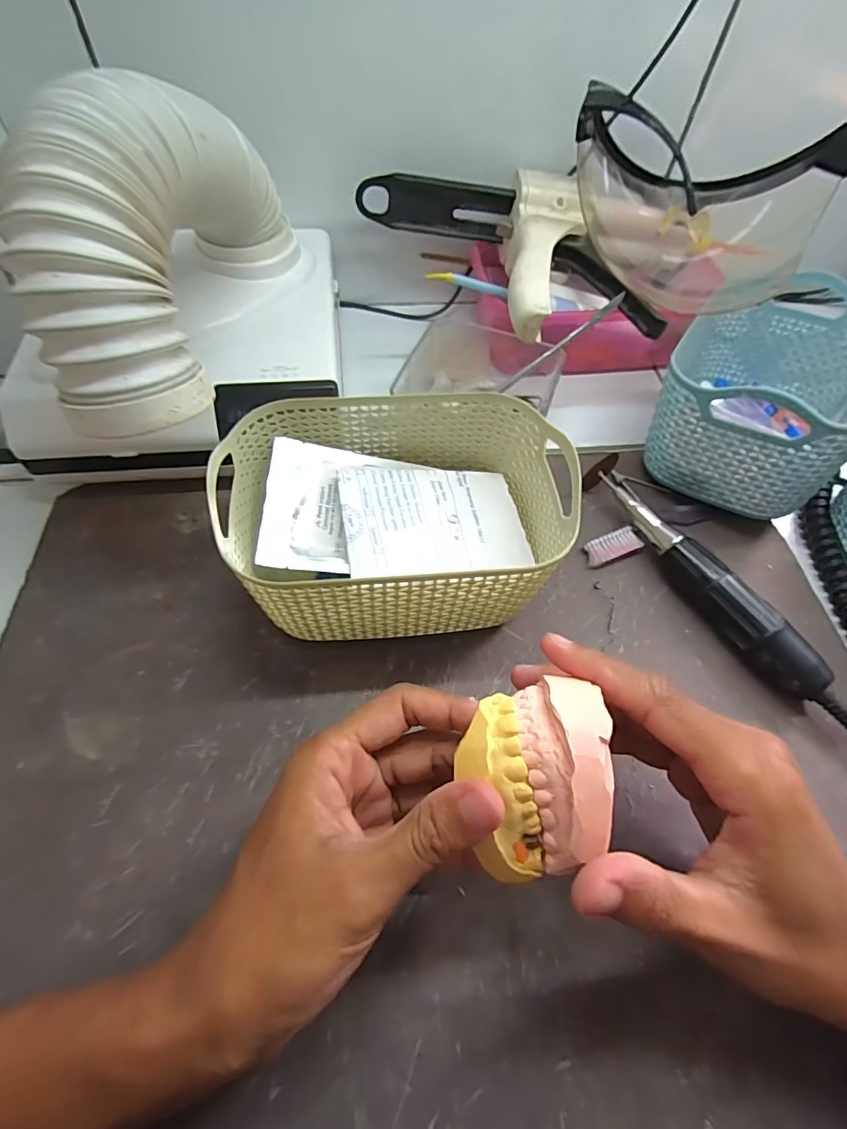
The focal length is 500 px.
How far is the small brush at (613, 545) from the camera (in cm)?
32.5
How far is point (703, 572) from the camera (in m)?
0.30
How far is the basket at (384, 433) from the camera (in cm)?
28.3
